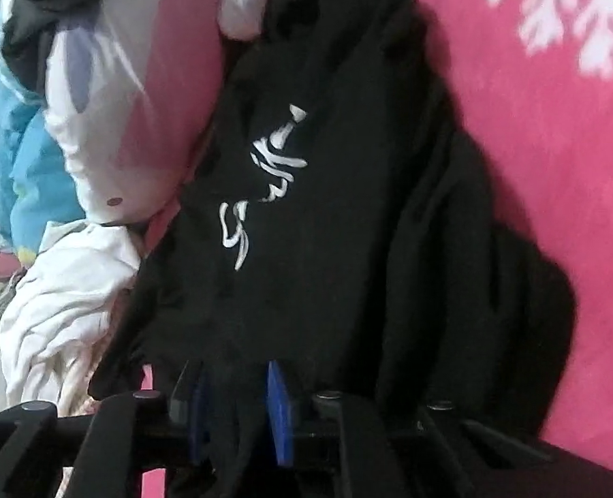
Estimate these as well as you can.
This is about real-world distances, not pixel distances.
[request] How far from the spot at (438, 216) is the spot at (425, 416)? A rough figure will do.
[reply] 6 cm
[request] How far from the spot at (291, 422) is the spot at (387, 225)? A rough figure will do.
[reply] 7 cm
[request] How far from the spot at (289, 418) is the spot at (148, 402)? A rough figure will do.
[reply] 3 cm
